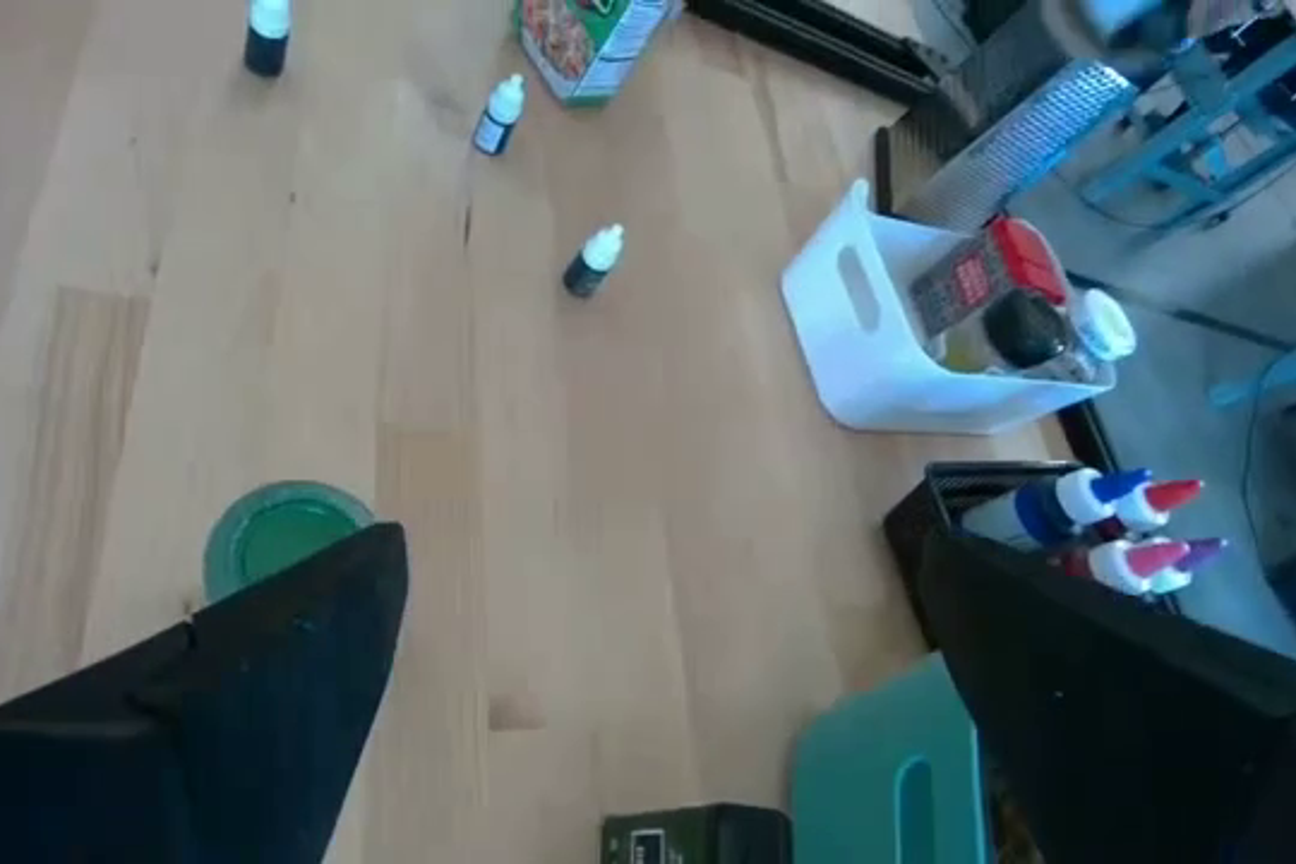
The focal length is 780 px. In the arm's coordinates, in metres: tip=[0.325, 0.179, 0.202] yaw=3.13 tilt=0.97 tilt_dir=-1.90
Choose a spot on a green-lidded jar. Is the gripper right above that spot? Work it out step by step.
Green-lidded jar: at (294, 517)
Where the gripper would land: (377, 760)
Offset right in the picture ≈ -0.048 m
Offset up in the picture ≈ 0.041 m
Picture right, in the arm's axes = (cos(yaw), sin(yaw)) = (cos(3.13), sin(3.13)) = (-1.000, 0.012)
Picture up, in the arm's axes = (-sin(yaw), cos(yaw)) = (-0.012, -1.000)
Move = offset right * picture right + offset up * picture up = -0.048 * (-1.000, 0.012) + 0.041 * (-0.012, -1.000) = (0.048, -0.042) m
New position = tip + move = (0.325, 0.179) + (0.048, -0.042) = (0.373, 0.137) m
Length of the move = sqrt(0.048^2 + (-0.042)^2) = 0.064 m
Lined up (within 0.02 m)? 0.064 >= 0.02, so no
